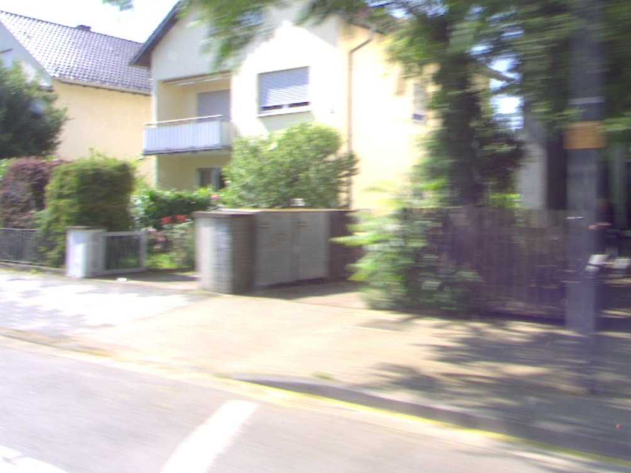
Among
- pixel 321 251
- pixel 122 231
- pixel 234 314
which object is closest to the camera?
pixel 234 314

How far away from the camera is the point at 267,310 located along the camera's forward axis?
8787 mm

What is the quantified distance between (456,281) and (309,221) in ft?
13.6

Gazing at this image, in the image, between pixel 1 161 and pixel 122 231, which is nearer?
pixel 122 231

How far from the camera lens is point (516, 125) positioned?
9.40 metres

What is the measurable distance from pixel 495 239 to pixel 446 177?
105 centimetres

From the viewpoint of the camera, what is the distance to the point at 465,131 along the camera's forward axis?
765 centimetres

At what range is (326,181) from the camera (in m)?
16.9

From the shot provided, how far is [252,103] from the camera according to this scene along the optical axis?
69.2 ft

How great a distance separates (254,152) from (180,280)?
590 cm

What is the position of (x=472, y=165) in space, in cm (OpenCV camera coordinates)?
(202, -87, 775)

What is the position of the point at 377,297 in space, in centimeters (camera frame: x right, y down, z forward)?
(87, 81, 858)

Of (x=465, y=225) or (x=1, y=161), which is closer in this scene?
(x=465, y=225)

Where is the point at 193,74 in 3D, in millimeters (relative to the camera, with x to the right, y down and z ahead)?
(-4272, -5629, 23059)

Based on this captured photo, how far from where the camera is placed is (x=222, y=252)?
10210 mm

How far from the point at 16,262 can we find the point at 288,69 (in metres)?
9.30

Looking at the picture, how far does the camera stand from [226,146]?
848 inches

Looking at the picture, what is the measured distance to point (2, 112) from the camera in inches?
743

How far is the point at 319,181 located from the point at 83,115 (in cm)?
1779

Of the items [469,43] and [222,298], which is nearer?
[469,43]

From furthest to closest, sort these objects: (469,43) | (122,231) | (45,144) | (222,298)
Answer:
(45,144) > (122,231) > (222,298) > (469,43)

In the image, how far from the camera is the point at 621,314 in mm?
7401

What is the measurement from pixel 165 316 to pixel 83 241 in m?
4.89
